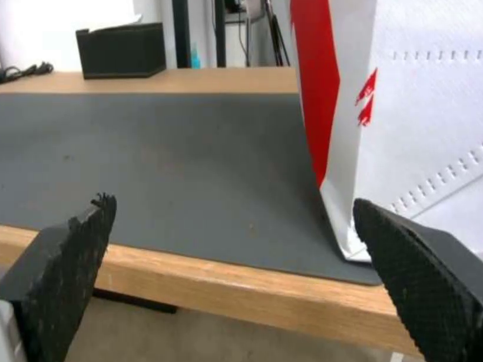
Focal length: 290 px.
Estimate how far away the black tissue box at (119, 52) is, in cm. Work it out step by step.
True size: about 22.8 cm
Opposite edges: (80, 56), (164, 48)
Apparent size = sqrt((164 - 80)^2 + (56 - 48)^2) = 84 px
Distance from the camera = focal length * true size / apparent size = 290 * 22.8 / 84 = 78.7 cm
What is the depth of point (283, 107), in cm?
48.6
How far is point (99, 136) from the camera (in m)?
0.44
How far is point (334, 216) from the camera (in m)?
0.23
